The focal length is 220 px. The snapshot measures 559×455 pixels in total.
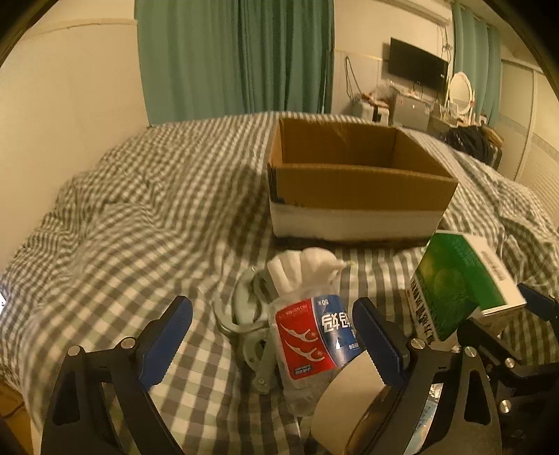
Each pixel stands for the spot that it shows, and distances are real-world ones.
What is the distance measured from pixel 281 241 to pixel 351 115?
2221 mm

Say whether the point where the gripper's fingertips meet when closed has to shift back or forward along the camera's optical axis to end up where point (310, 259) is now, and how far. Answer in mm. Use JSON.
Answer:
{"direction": "forward", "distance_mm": 59}

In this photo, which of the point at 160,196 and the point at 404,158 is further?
the point at 160,196

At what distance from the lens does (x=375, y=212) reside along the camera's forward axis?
8.10 inches

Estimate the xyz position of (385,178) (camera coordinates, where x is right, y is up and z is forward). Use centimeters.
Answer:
(10.9, 5.7, 17.7)

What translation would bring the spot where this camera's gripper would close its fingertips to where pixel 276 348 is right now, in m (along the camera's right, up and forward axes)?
(0.004, -0.042, 0.009)

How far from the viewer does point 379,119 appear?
59.17 inches

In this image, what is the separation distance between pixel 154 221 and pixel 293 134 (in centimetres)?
26.5

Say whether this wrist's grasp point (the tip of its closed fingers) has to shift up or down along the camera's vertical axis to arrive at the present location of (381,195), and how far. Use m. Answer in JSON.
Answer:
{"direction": "up", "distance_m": 0.078}

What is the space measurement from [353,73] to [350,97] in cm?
28.2

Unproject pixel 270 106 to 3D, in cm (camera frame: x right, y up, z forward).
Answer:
(-0.9, 146.3, 204.5)

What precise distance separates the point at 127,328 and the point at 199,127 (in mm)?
640

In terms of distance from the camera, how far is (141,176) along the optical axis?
0.362 meters

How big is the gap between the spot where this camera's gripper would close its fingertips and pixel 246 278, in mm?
92

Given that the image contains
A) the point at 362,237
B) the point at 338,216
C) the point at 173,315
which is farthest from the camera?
the point at 362,237

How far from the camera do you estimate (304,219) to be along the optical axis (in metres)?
0.219

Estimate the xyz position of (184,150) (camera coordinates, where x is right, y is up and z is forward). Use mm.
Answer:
(-209, 215, 459)

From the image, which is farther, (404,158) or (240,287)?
(404,158)

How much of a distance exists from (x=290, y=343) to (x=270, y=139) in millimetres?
476

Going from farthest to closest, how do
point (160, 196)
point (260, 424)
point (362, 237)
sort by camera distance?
point (160, 196)
point (362, 237)
point (260, 424)

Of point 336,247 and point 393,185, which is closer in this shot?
point 393,185

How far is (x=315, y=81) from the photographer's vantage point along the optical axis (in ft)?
5.893

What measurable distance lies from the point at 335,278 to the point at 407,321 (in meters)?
0.088

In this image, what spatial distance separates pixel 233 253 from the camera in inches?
9.41

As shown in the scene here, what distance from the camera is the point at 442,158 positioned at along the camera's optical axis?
425 mm

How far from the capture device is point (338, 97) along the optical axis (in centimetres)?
181.6

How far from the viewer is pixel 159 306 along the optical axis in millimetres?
147
